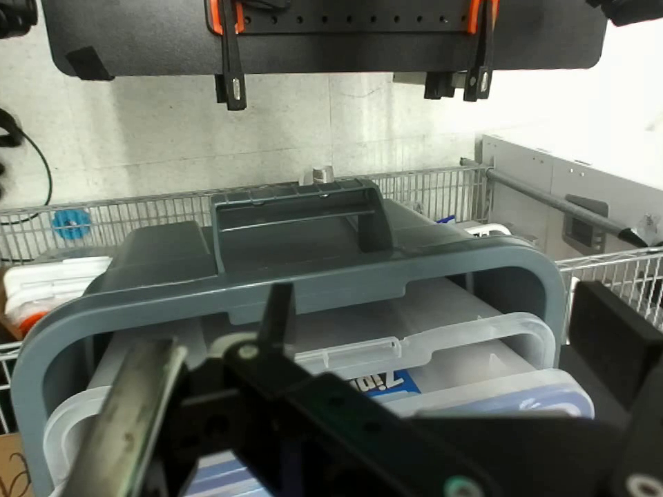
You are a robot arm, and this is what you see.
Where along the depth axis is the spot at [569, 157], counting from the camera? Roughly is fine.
about 109 centimetres
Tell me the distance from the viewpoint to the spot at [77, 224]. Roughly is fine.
about 124 centimetres
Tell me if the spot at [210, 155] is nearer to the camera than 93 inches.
yep
